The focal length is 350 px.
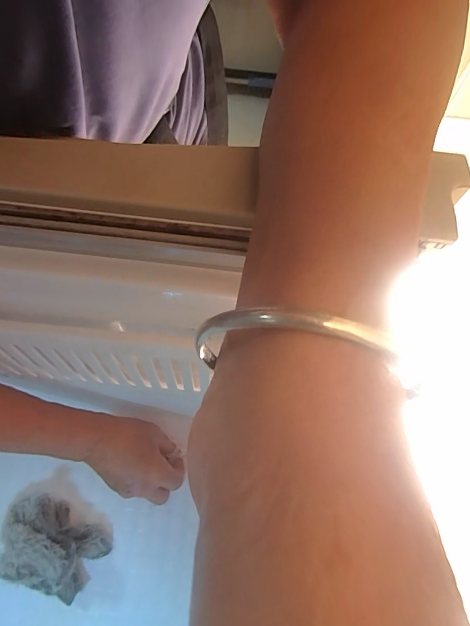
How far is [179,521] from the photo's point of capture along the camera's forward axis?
415 millimetres

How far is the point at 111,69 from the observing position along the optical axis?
8.13 inches

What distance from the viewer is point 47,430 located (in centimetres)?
30.9

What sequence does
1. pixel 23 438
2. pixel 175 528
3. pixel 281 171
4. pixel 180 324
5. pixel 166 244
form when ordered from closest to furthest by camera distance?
pixel 281 171, pixel 166 244, pixel 180 324, pixel 23 438, pixel 175 528

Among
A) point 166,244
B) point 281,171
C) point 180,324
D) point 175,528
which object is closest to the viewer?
point 281,171

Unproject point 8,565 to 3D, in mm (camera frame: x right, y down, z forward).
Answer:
(-227, 253, 349)

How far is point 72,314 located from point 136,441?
178 mm

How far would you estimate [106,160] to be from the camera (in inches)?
6.77

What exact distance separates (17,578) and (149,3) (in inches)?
19.08

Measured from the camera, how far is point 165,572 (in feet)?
1.291

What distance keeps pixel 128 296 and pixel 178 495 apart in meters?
0.296

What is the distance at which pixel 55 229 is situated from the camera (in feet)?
0.535

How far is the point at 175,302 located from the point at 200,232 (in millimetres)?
90

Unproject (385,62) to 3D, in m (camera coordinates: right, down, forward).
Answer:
(0.050, -0.083, 0.119)

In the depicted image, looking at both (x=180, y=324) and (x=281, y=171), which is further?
(x=180, y=324)

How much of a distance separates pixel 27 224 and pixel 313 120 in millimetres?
132

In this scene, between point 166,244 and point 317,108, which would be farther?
point 166,244

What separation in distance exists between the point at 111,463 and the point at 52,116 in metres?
0.305

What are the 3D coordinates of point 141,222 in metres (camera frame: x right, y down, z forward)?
(-0.044, -0.042, 0.165)

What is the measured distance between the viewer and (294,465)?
0.170ft

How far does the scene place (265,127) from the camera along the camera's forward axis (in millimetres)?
166

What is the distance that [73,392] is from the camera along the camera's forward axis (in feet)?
1.177

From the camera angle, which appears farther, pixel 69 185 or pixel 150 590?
pixel 150 590
